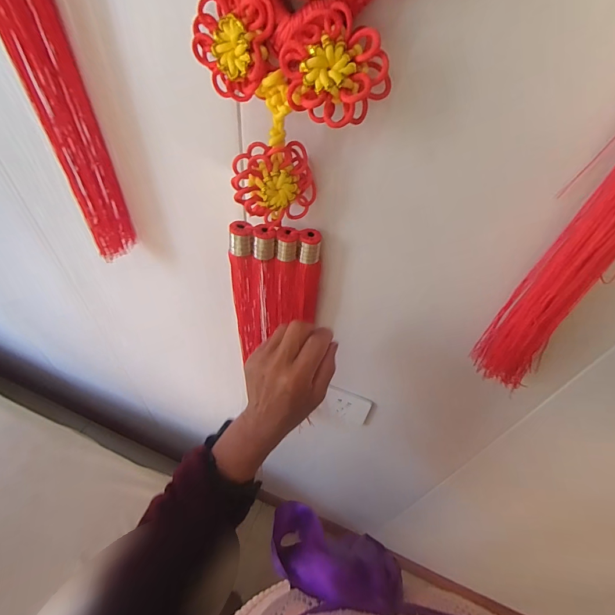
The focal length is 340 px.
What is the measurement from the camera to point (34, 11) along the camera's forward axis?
0.966 ft

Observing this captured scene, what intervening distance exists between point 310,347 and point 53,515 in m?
0.877

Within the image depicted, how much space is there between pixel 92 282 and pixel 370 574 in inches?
27.75

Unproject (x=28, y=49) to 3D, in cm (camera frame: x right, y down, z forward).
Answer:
(-24.3, -22.5, 30.1)

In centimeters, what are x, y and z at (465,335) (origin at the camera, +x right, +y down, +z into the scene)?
(17.9, 3.2, 37.7)

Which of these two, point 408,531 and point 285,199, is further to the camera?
point 408,531

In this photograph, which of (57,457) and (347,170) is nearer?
(347,170)

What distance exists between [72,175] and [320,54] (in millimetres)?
308

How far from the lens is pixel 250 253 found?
355mm

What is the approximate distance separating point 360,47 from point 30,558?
1102mm

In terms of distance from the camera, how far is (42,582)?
75.9cm

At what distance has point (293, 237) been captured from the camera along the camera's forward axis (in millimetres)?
340

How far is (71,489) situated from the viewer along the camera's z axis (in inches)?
32.43

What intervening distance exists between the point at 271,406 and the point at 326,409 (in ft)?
0.990

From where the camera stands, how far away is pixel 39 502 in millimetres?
749

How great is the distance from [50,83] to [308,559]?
48.9 cm

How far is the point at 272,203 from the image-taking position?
304 millimetres

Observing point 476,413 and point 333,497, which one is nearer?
point 476,413

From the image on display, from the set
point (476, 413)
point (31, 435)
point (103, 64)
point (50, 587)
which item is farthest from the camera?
point (31, 435)

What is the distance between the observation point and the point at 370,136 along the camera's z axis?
0.905 ft

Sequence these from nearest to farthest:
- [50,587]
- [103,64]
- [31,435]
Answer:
[103,64] → [50,587] → [31,435]

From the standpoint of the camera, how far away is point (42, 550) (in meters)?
0.758

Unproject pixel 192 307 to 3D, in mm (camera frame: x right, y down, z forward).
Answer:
(-291, 0, 853)
